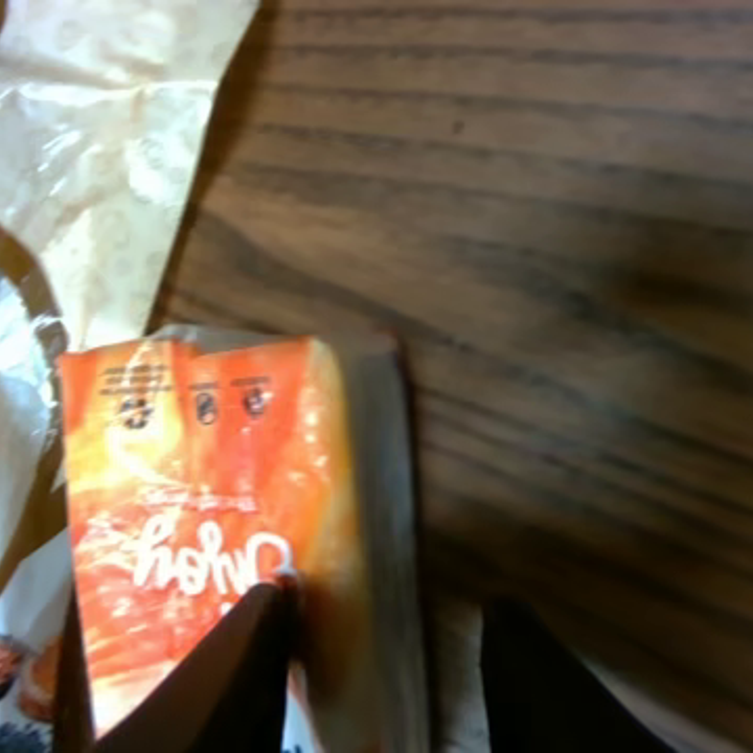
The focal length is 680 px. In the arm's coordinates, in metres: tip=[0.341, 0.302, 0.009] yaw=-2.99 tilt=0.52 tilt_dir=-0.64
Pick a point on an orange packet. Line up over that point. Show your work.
Orange packet: pixel (241, 480)
Spot straight below the gripper: (390, 622)
Offset right in the picture ≈ -0.019 m
Offset up in the picture ≈ 0.019 m
Picture right, in the arm's axes = (cos(yaw), sin(yaw)) = (cos(-2.99), sin(-2.99)) = (-0.989, -0.151)
Picture up, in the arm's axes = (-sin(yaw), cos(yaw)) = (0.151, -0.989)
Move = offset right × picture right + offset up × picture up = -0.019 × (-0.989, -0.151) + 0.019 × (0.151, -0.989) = (0.022, -0.016) m
Goal = tip + move = (0.341, 0.302) + (0.022, -0.016) = (0.363, 0.286) m
Length of the move = √(0.022² + (-0.016)²) = 0.027 m
Lined up to begin with (within 0.02 m)? 0.027 ≥ 0.02, so no
